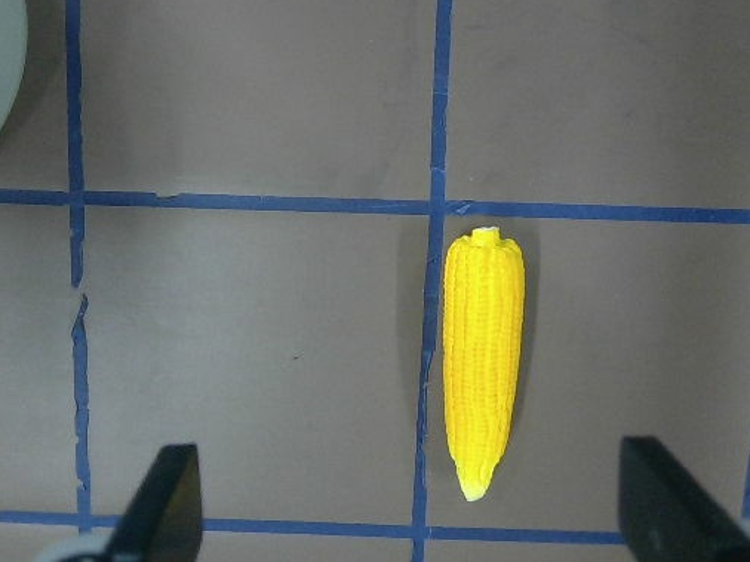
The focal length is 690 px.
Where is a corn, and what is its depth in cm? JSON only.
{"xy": [482, 356], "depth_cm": 42.9}
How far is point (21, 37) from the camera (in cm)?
40.7
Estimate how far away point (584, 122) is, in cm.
45.1
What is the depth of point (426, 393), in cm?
47.9
